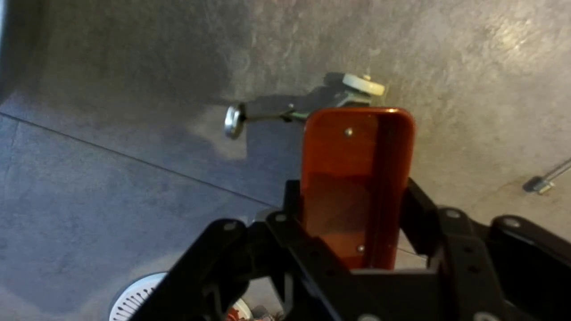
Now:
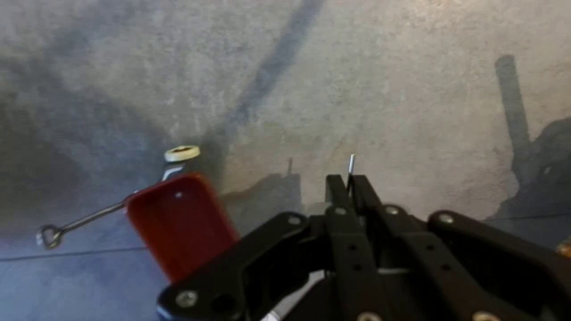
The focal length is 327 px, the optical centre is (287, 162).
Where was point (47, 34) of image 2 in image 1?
out of view
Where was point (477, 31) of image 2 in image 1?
out of view
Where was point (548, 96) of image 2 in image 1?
out of view
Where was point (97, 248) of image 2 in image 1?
[193, 174]
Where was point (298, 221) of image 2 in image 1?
on the gripper
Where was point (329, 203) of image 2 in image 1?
on the gripper
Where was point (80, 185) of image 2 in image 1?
[217, 98]
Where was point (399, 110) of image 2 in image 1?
out of view
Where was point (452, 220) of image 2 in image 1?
on the gripper
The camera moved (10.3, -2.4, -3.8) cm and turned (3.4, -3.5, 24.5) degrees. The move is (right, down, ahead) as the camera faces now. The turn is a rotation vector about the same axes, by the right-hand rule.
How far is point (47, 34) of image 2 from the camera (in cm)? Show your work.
In image 1: out of view, so can't triangulate
Depth by eye ≈ 19.3 cm
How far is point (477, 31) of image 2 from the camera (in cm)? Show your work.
In image 1: out of view, so can't triangulate
Depth by eye ≈ 20.4 cm
